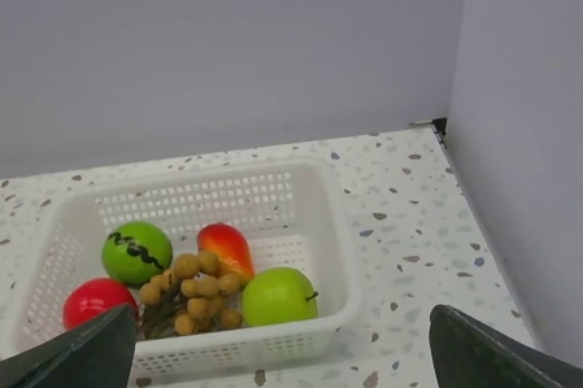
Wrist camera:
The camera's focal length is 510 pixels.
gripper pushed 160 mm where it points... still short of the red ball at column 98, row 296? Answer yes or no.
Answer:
Yes
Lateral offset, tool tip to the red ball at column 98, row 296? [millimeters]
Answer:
For the red ball at column 98, row 296: 195 mm left.
